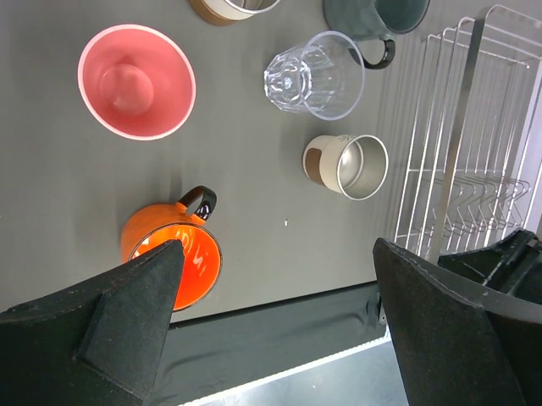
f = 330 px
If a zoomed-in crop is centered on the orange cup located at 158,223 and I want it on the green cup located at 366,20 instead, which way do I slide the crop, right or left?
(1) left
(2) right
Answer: 2
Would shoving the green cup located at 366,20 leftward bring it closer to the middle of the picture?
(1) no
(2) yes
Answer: 2
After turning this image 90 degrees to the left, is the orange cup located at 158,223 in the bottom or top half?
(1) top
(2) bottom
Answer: 2
